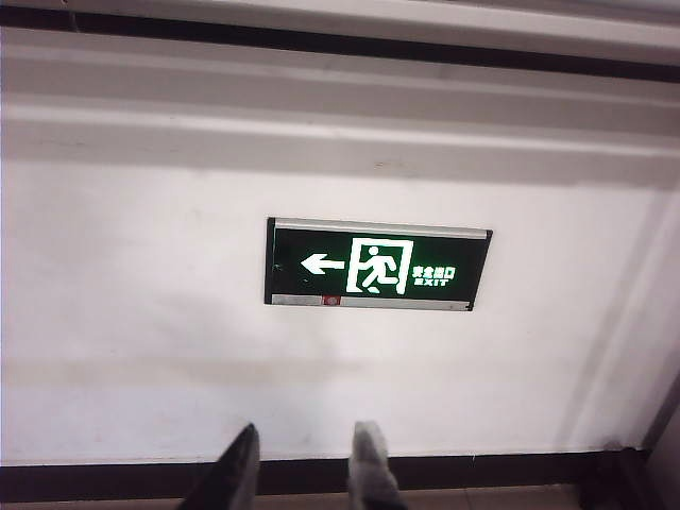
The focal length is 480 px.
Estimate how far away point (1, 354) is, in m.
0.83
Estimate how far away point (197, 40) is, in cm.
63.8
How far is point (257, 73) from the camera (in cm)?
66.5
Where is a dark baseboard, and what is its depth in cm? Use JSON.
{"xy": [24, 483], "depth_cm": 95.9}
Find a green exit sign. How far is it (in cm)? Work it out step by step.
Pixel: (322, 262)
Opposite edges: (267, 260), (481, 270)
Span in pixels = √((481 − 267)² + (270 − 260)²) = 214 px
Actual span ≈ 36.7 cm
Depth = focal length × actual span / span in pixels = 480 × 36.7 / 214 = 82.3 cm
